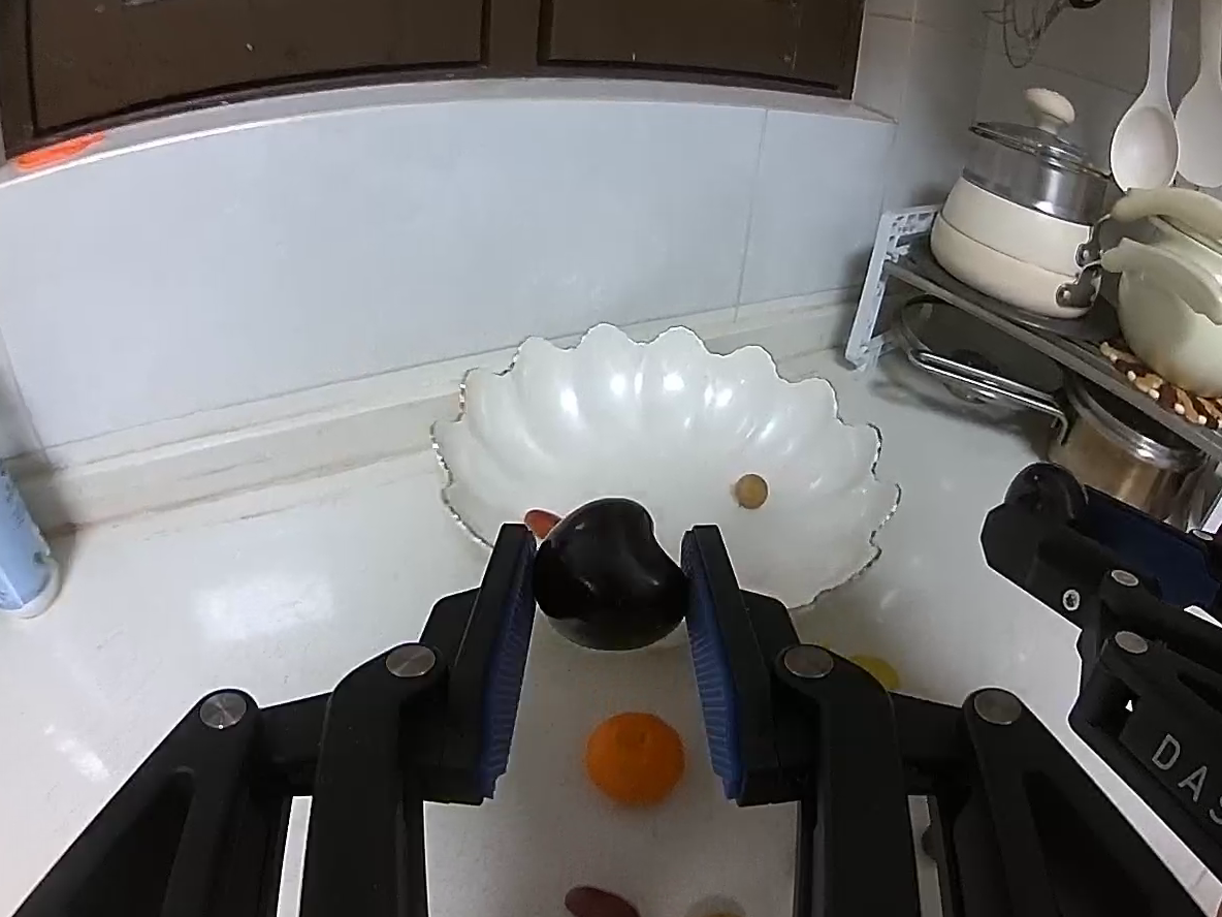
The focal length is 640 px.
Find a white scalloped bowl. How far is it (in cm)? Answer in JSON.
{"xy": [664, 422], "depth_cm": 48.7}
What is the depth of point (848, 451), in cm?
41.1
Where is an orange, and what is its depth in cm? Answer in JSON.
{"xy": [635, 754], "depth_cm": 24.3}
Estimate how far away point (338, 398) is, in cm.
42.2
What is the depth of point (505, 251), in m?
0.438
